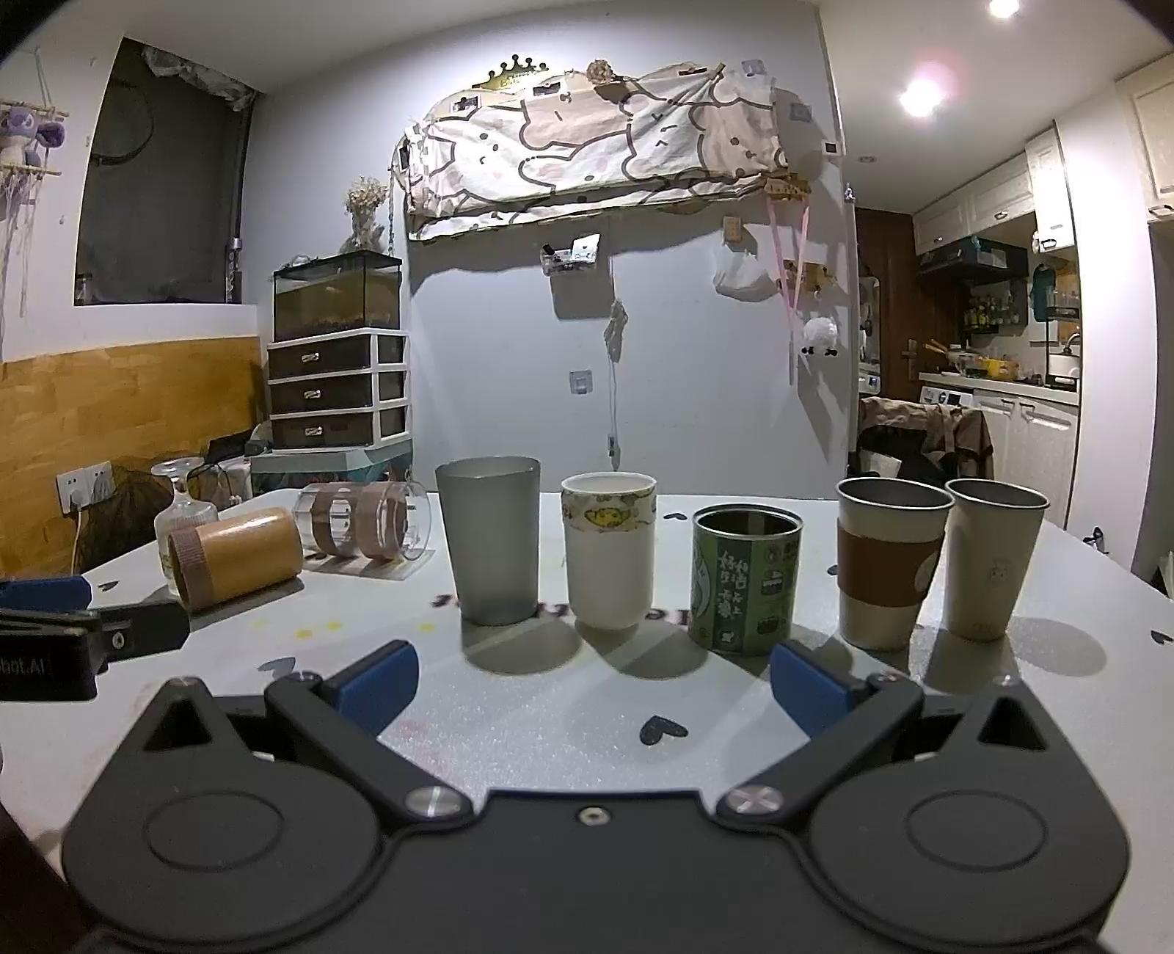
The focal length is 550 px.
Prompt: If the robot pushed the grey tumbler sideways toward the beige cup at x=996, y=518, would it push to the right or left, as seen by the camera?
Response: right

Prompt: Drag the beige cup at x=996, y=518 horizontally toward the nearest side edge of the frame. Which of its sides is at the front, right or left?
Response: right

